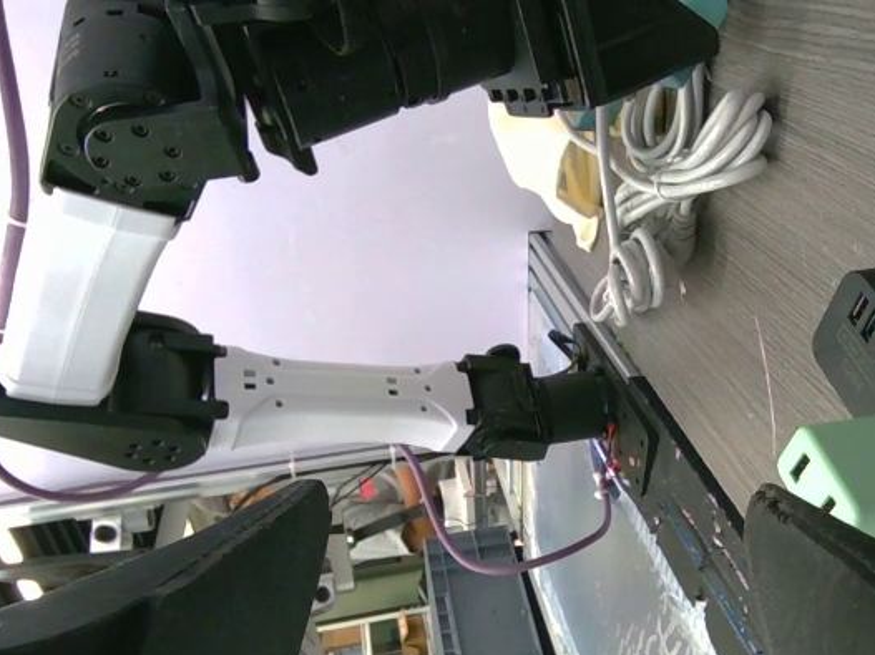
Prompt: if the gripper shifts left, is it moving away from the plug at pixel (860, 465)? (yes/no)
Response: yes

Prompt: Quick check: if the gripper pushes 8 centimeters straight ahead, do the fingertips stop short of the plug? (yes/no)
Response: no

